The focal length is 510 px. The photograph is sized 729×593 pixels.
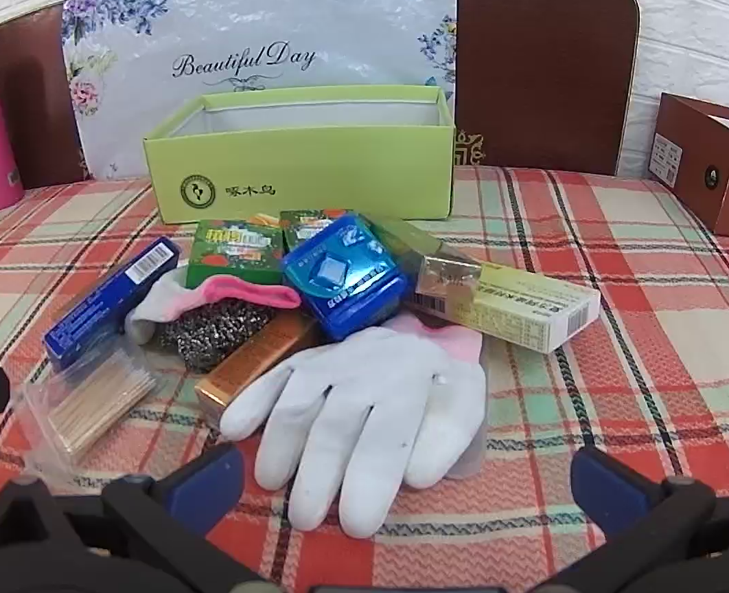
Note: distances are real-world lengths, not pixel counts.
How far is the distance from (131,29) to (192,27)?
0.273 feet

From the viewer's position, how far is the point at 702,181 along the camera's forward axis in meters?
0.44

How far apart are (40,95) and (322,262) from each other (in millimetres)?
566

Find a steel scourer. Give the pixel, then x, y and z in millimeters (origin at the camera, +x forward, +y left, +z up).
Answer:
(215, 326), at (283, 85, -17)

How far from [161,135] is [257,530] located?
1.251ft

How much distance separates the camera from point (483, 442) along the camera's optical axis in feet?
0.84

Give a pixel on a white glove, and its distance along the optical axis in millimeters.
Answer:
(377, 416), 231 millimeters

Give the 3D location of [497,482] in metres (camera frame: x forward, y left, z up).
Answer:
(0.236, -0.065, -0.092)

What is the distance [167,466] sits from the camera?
9.65 inches

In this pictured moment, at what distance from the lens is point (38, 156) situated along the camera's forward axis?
610 millimetres

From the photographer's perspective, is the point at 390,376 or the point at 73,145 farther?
the point at 73,145

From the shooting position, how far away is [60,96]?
1.834ft

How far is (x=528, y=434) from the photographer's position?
26.1cm

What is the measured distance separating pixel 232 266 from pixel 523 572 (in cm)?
23.7

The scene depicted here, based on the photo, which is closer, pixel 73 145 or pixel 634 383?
pixel 634 383

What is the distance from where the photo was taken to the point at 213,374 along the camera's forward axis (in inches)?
10.30

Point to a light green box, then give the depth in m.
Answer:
(301, 182), 0.441 m

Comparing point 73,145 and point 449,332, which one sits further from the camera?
point 73,145

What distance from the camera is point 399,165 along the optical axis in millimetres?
425

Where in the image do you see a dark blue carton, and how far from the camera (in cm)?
(112, 306), 28.8 cm

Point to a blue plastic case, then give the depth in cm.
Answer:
(346, 285), 28.5 cm

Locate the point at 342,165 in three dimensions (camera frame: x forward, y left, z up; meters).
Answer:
(0.429, 0.020, 0.113)
